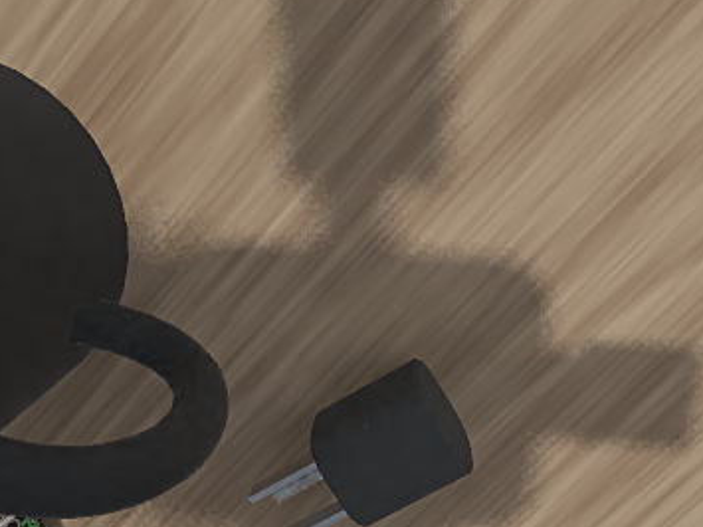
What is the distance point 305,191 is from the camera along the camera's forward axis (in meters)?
0.192

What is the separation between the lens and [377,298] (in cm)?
19.6

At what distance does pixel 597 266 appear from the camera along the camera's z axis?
19.0 cm

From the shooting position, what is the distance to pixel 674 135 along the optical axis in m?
0.183

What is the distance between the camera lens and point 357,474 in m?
0.176

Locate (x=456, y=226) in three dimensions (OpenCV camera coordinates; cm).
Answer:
(2.3, -0.8, 19.1)

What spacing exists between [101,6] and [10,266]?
0.236ft

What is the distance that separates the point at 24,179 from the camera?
154 mm

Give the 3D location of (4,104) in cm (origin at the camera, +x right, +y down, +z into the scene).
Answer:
(-6.6, -3.0, 16.6)

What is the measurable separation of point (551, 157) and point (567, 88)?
0.015 m

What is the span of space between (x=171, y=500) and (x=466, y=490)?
0.073 meters

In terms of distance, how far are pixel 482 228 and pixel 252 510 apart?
0.291 feet

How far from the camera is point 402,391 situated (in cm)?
17.7

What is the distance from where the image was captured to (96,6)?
187 millimetres
